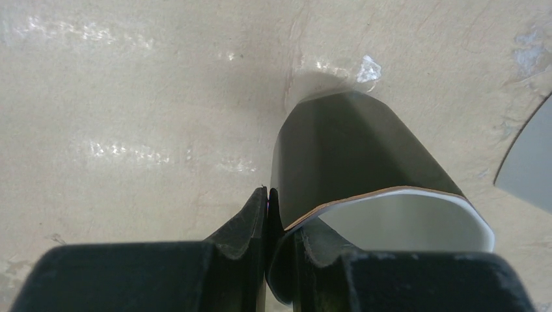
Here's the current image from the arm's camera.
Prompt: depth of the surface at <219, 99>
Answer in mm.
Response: 188 millimetres

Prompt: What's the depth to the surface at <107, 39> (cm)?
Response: 16.8 centimetres

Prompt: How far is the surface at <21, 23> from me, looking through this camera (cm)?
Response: 16.1 centimetres

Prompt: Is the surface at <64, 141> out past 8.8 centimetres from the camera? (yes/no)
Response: Yes

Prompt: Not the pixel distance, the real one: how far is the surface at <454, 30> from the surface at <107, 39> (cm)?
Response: 21.6 centimetres

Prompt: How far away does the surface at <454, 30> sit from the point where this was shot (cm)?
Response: 17.9 centimetres

